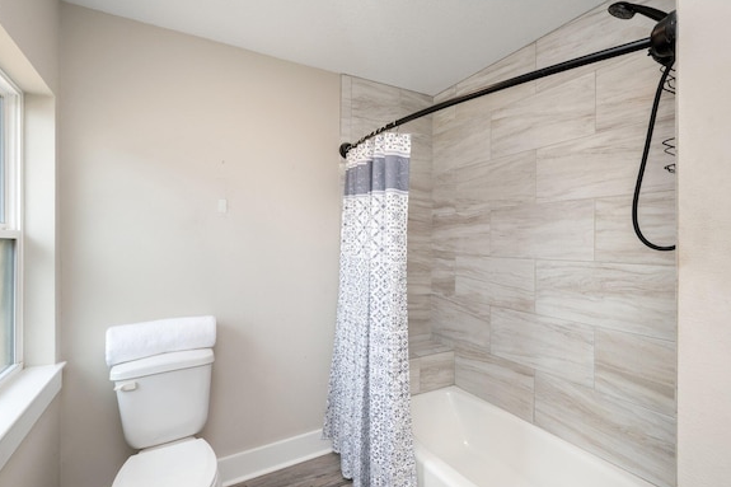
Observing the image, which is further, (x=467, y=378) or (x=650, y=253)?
(x=467, y=378)

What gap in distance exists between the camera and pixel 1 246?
4.06ft

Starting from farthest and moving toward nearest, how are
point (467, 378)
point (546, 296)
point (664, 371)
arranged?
point (467, 378) > point (546, 296) > point (664, 371)

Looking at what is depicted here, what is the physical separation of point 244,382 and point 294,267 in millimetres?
724

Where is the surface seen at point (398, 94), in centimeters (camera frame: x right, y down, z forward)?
(24, -111, 233)

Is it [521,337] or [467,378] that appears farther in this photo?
[467,378]

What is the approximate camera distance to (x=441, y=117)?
2390 mm

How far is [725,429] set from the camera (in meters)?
0.54

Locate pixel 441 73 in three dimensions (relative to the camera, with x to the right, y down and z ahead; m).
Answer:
(0.51, -1.16, 2.12)

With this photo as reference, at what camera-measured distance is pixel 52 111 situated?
1.36 meters

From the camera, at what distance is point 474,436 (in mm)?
2022

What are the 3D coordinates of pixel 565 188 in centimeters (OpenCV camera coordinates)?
(102, -28, 163)

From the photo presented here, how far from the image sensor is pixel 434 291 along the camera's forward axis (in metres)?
2.43

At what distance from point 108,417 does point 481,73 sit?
290 cm

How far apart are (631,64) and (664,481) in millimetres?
1747

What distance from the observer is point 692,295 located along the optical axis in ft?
1.89

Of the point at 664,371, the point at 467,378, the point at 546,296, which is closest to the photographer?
the point at 664,371

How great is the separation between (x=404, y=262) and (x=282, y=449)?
4.71ft

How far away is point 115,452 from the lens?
1.56 metres

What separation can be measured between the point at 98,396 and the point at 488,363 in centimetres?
214

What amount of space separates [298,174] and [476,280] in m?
1.35

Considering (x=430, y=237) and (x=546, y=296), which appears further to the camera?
(x=430, y=237)

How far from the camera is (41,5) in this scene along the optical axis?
1.21 meters
